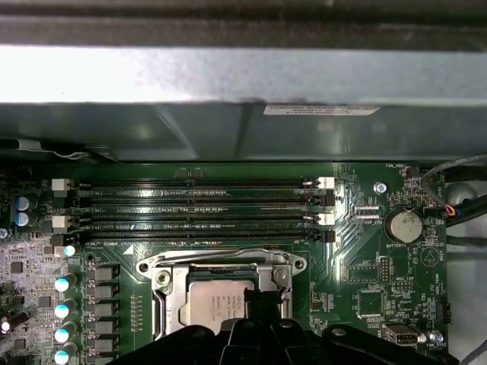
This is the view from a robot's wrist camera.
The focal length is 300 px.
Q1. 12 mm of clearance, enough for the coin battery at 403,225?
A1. No

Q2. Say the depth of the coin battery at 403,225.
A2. 7.2 in

